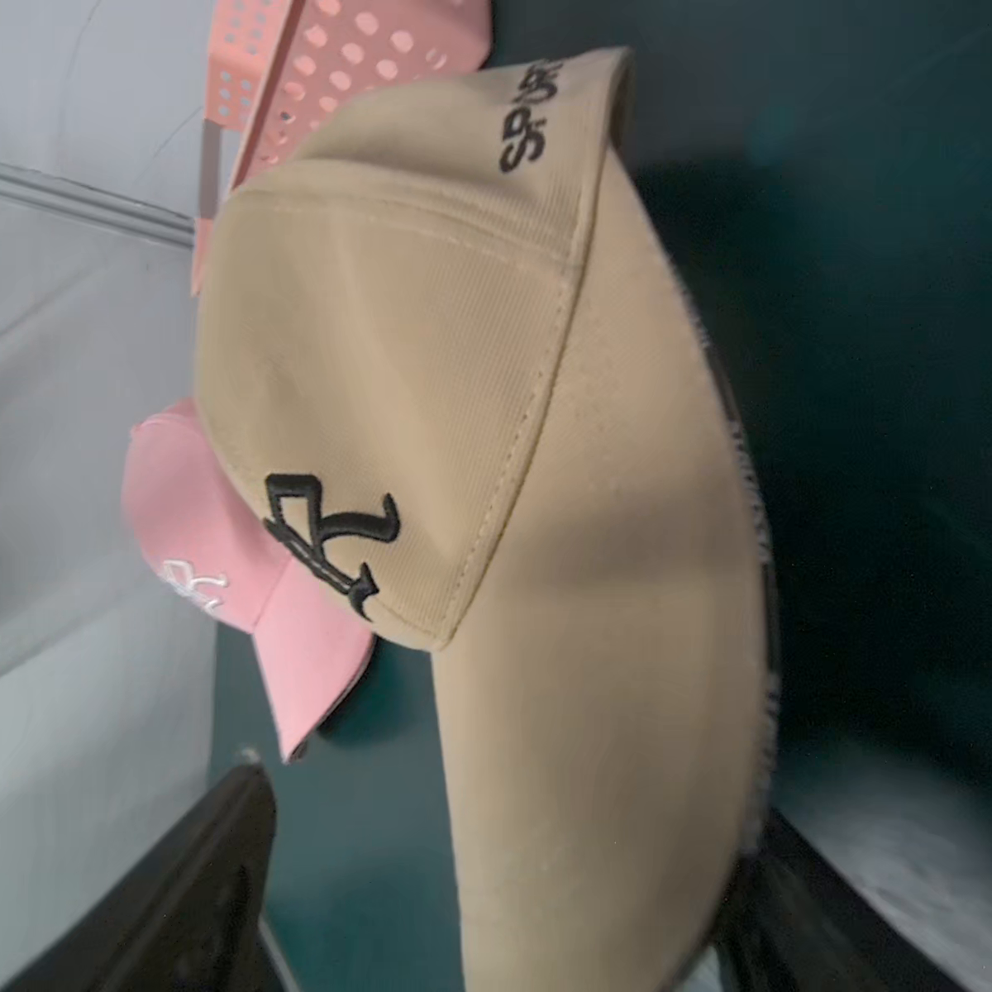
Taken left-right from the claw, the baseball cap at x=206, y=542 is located 154 millimeters to the left.
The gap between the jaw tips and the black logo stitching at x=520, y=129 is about 130 millimeters.
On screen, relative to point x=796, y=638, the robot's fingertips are lower.
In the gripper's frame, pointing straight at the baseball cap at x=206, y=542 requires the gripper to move down.
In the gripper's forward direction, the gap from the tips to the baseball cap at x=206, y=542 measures 210 millimeters.
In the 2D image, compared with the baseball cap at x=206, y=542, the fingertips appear lower.
